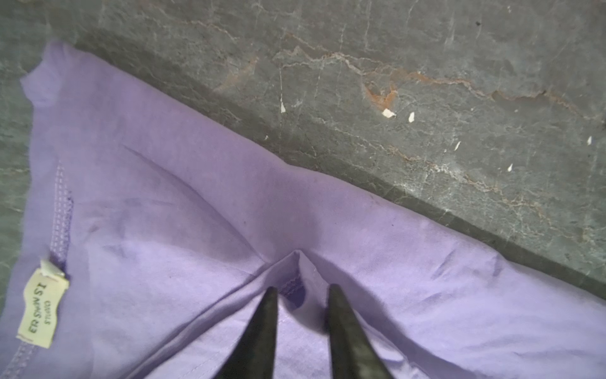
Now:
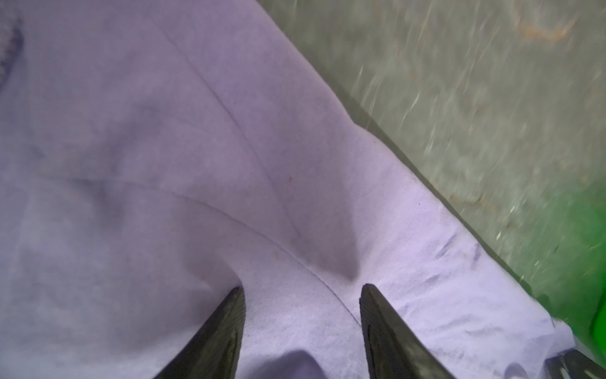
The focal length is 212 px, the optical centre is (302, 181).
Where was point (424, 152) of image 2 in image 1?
[444, 46]
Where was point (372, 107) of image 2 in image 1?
[369, 11]
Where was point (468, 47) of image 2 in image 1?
out of view
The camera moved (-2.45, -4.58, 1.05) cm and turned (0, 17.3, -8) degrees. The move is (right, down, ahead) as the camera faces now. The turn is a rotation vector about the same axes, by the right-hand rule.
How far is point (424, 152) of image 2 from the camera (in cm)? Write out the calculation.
Same point in image 1: (444, 46)
Lens distortion: small, but non-square pixels can throw off triangulation
Depth ≈ 13.0 cm
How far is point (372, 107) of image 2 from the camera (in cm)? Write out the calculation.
Same point in image 1: (369, 11)
Lens distortion: small, but non-square pixels can throw off triangulation
Depth ≈ 11.1 cm
